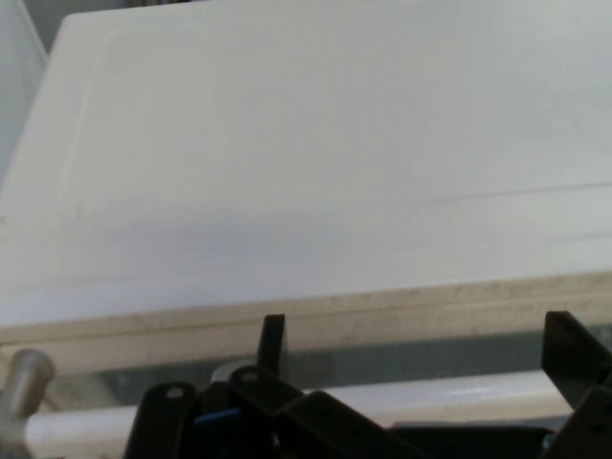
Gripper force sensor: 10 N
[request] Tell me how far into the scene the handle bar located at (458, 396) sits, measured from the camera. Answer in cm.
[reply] 24.4 cm
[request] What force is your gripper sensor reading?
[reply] 10 N
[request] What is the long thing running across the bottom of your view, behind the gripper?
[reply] A pale, rounded bar
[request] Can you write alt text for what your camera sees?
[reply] A black robot gripper reaches toward a pale bar in front of a smooth white surface with a beige edge.
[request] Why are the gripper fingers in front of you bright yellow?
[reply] They aren't yellow; the gripper fingers are black.
